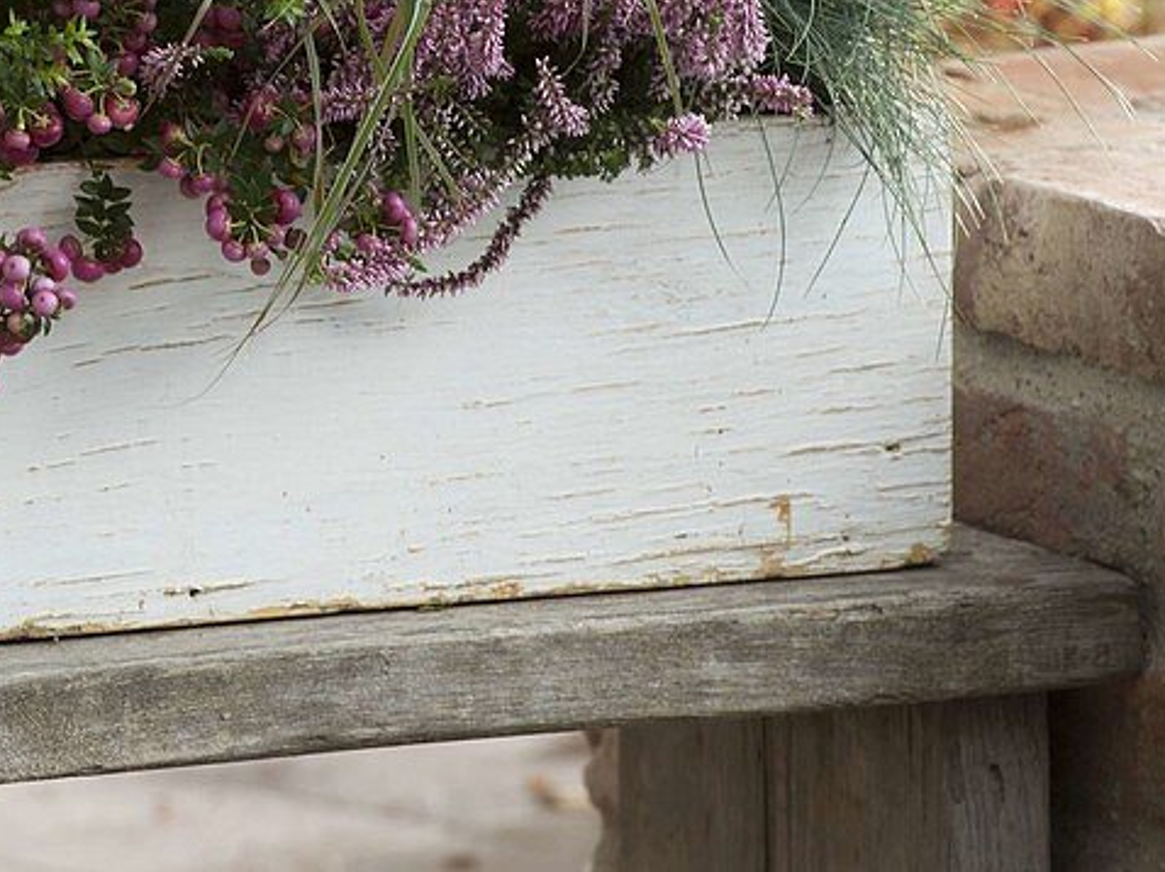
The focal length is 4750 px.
range the wooden post at (837, 792) to the white wooden planter box at (13, 520) = 0.40 m
